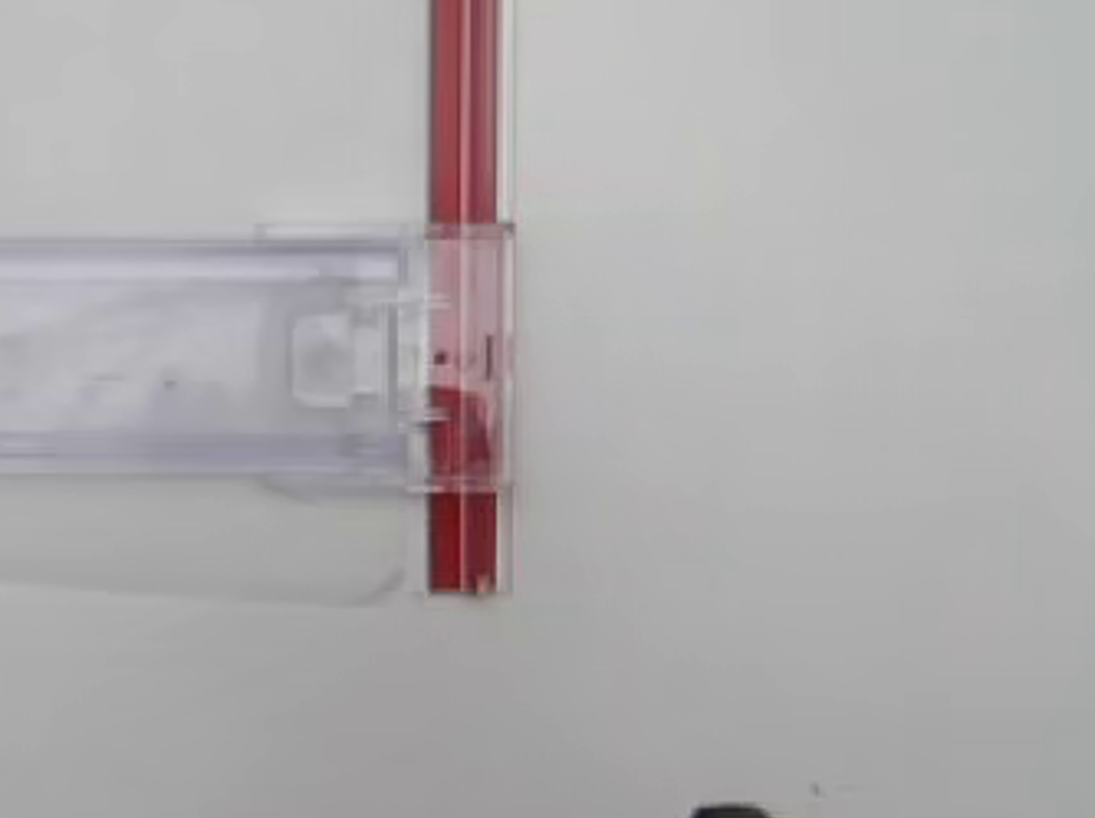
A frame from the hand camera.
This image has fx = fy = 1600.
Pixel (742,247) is 0 millimetres above the table.
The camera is 234 millimetres above the table.
